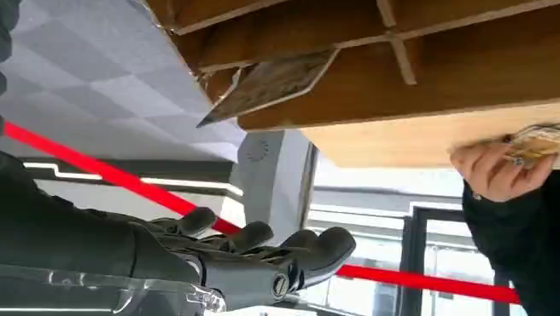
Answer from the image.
estimated depth of the spot at (502,176): 462 mm.
straight-line distance the spot at (532,156) to the card near (548,141): 32 mm.
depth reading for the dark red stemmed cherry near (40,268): Not visible.
